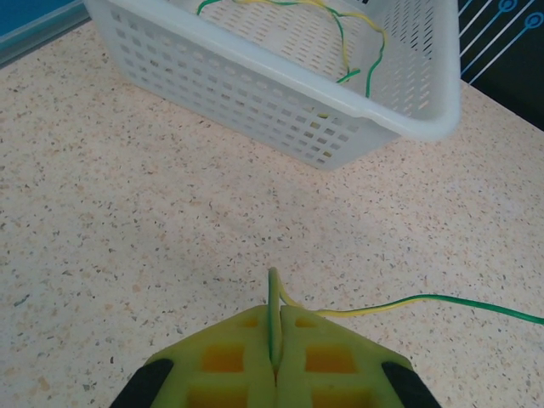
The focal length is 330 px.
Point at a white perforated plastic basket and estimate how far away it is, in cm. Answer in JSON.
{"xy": [257, 67], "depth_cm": 16.9}
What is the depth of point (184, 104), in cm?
25.8
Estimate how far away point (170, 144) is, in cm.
25.2
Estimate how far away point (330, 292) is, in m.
0.234
